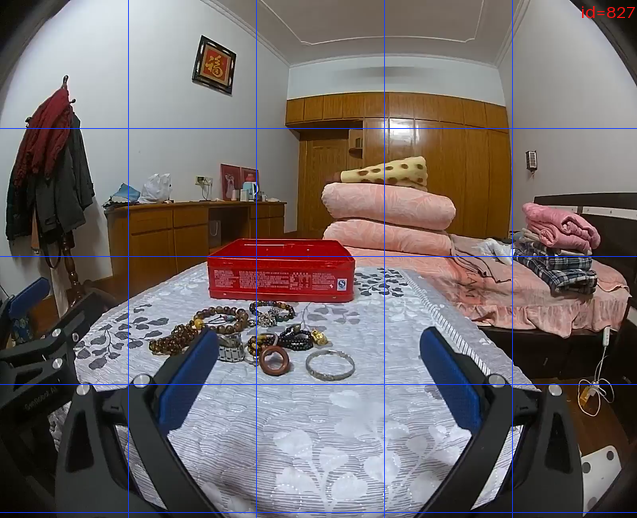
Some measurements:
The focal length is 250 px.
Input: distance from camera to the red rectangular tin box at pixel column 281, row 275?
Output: approximately 0.38 m
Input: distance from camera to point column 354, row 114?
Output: approximately 3.20 m
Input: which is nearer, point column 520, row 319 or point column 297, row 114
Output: point column 520, row 319
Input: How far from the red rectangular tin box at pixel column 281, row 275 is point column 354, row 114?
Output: approximately 3.65 m
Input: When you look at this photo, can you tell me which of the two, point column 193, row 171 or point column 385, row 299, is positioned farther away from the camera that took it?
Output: point column 193, row 171
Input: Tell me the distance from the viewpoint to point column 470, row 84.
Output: approximately 2.47 m
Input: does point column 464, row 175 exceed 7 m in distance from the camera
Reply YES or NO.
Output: NO
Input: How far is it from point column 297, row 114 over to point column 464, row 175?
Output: approximately 2.77 m
